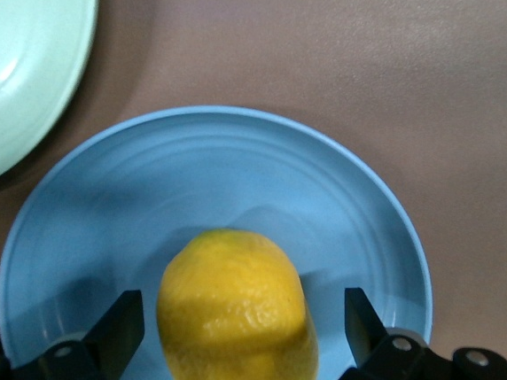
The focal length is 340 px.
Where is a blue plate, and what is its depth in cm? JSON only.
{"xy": [169, 175], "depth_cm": 15.5}
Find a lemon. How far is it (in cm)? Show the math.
Pixel: (234, 320)
Edge pixels: (157, 304), (306, 304)
Apparent size = 306 - 157 = 149 px
Physical size ~ 5.8 cm
Distance from the camera = focal length * physical size / apparent size = 340 * 5.8 / 149 = 13.2 cm
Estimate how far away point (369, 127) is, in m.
0.160
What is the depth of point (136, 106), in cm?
15.9
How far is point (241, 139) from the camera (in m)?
0.149
